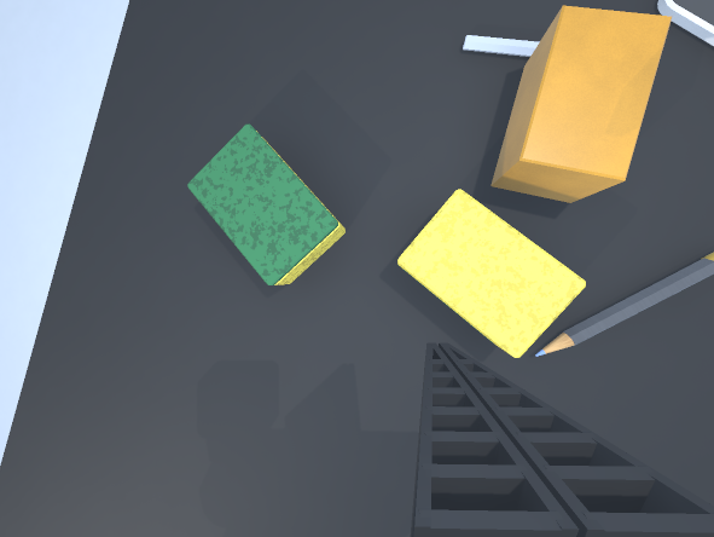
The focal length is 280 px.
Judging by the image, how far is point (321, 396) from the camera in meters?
0.210

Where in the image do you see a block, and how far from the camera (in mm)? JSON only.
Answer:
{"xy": [581, 103], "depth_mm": 150}

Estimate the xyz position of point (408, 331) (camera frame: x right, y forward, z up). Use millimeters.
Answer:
(37, 204, -45)

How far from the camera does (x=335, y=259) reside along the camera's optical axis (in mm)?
212

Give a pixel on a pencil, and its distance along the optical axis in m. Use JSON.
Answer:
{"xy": [642, 300], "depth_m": 0.178}

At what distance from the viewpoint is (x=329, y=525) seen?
20.8 cm

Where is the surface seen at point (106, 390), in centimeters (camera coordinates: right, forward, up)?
(-21.5, 23.3, -10.4)

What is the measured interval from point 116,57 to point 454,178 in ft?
1.026

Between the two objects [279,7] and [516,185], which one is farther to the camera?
[279,7]

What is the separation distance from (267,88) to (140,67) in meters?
0.123

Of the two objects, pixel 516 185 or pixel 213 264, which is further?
pixel 213 264

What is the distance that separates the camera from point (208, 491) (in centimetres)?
22.0

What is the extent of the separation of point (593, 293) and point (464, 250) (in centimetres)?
9.8

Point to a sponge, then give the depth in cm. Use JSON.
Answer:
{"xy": [489, 273], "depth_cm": 16.4}

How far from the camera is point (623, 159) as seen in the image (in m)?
0.147

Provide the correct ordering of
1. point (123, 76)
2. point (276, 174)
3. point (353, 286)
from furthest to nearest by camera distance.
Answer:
point (123, 76) > point (353, 286) > point (276, 174)

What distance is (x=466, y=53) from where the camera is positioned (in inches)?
8.00

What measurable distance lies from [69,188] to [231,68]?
123.1cm

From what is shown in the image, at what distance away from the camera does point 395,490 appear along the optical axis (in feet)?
0.664

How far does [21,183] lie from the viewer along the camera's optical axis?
1.017 metres
